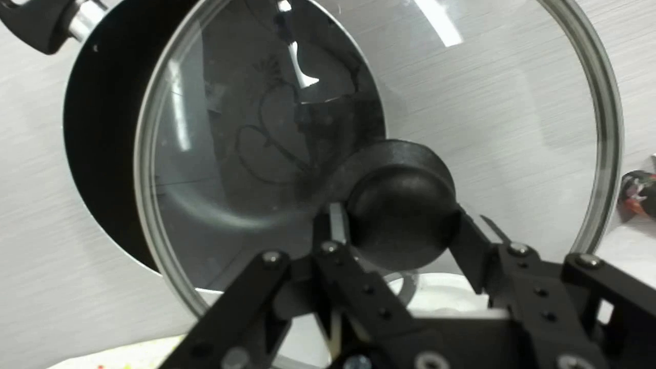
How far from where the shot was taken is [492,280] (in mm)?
124

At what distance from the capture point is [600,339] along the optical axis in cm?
11.5

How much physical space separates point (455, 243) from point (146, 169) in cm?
14.8

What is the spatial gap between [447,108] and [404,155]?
23.9cm

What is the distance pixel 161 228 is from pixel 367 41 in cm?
25.2

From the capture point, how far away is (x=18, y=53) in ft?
1.171

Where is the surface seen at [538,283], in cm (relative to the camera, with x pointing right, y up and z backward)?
(5.6, -2.6, -10.0)

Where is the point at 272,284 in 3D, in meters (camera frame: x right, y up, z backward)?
(-0.016, -0.028, -0.106)

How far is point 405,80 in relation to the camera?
359mm

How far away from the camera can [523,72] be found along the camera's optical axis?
0.353 metres

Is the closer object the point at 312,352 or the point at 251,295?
the point at 251,295

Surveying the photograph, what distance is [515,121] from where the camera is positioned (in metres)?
0.367

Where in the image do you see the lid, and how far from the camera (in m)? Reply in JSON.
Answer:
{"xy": [602, 97], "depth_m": 0.182}

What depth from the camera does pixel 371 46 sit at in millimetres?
350

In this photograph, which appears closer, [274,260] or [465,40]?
[274,260]

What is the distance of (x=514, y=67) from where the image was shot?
352 mm

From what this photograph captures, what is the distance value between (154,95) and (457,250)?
0.154 metres

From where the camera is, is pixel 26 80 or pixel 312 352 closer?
pixel 26 80
